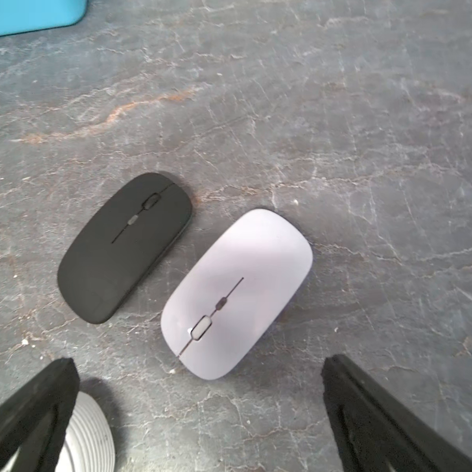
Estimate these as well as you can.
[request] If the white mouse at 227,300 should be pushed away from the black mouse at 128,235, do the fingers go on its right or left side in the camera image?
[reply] Left
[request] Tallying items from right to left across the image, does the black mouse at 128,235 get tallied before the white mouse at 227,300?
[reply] No
